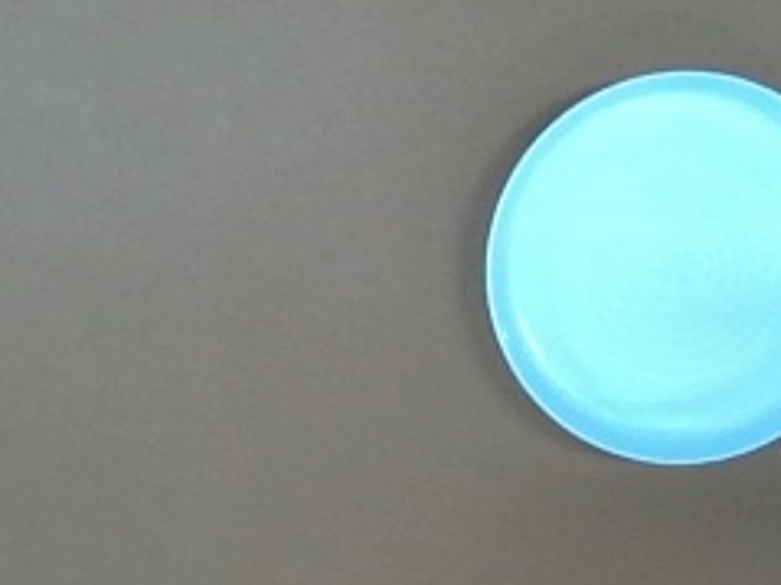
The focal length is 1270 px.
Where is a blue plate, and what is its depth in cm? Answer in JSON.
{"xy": [684, 259], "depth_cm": 61.1}
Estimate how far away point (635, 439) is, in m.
0.615
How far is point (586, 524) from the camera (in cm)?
63.3
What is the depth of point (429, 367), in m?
0.621
